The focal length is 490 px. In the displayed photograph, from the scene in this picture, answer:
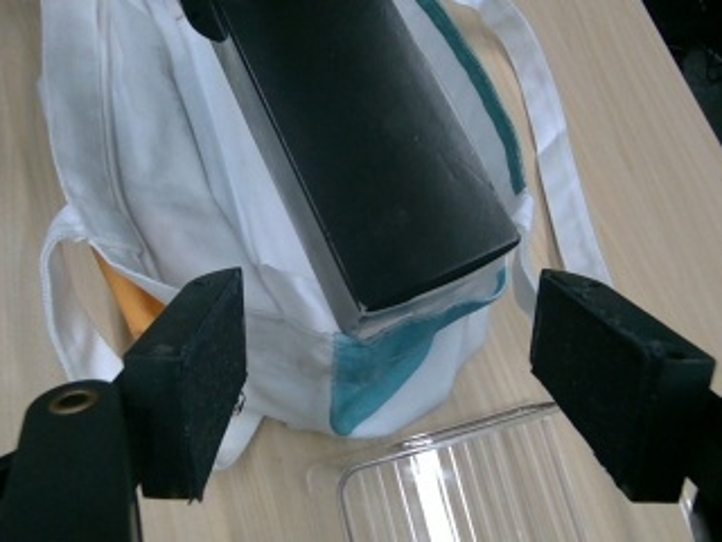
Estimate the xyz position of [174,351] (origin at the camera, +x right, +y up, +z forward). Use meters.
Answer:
(-0.026, -0.011, 0.067)

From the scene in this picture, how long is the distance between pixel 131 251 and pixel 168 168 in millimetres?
68

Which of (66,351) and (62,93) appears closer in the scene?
(66,351)

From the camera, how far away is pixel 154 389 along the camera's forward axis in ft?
0.217

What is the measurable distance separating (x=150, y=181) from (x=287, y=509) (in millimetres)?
182

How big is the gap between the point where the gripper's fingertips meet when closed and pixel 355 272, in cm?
1.2

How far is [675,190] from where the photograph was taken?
402mm

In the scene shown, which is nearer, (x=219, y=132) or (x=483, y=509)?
(x=483, y=509)

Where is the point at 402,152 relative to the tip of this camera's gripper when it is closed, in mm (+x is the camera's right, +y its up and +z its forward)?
(6, 38, 18)

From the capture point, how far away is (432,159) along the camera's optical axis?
0.428 feet

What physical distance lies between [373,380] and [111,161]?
0.172m

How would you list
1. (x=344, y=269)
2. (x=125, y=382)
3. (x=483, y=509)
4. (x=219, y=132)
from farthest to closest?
(x=219, y=132) → (x=483, y=509) → (x=344, y=269) → (x=125, y=382)

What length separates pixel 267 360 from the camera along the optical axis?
0.191 m

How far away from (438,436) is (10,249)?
24.8 cm

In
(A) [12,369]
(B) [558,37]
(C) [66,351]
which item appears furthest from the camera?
(B) [558,37]

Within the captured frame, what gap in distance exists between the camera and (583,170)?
381 millimetres

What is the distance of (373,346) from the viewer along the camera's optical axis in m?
0.170

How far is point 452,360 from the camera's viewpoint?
0.772 feet

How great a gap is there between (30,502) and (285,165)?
10.1cm

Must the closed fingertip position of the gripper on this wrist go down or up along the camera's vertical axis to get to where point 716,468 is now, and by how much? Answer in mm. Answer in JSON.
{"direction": "down", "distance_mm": 20}

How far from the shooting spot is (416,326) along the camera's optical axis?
0.603ft

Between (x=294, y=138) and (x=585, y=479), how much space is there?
0.905 ft

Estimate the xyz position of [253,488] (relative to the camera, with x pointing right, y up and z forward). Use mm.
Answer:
(-53, -108, 241)

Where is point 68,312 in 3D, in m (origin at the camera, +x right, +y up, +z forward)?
(-0.122, -0.017, 0.200)

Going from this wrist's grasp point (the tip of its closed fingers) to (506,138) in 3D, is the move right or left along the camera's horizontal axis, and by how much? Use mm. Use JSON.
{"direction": "right", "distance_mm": 69}

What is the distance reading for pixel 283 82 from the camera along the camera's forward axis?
5.26 inches

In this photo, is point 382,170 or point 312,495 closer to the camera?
point 382,170
